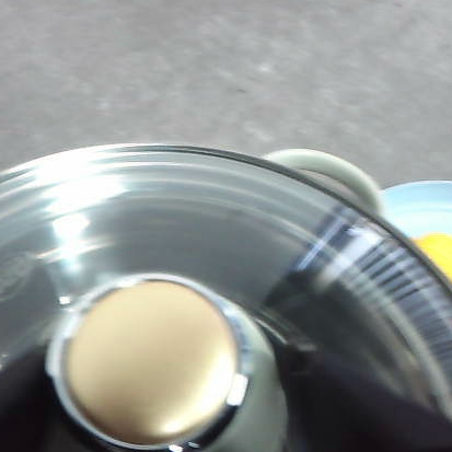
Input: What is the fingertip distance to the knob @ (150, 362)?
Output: 22 mm
